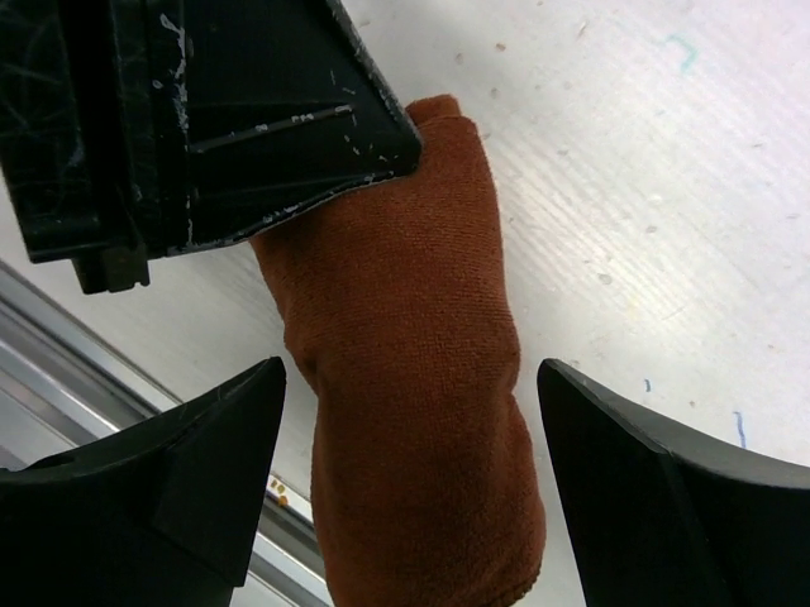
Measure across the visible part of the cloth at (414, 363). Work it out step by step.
Real size ≈ 6.1 cm
Opposite edges: (312, 386), (517, 341)
Size in the image = √((517 - 312)² + (386 - 341)²) = 210 px
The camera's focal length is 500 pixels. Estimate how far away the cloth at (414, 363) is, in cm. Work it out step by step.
Depth = focal length × real size / size in the image = 500 × 6.1 / 210 = 14.5 cm
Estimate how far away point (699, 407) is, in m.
0.20
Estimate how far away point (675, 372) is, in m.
0.20
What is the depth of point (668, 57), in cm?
17.8
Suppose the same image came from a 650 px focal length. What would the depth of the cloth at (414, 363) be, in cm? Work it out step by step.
Depth = focal length × real size / size in the image = 650 × 6.1 / 210 = 18.9 cm
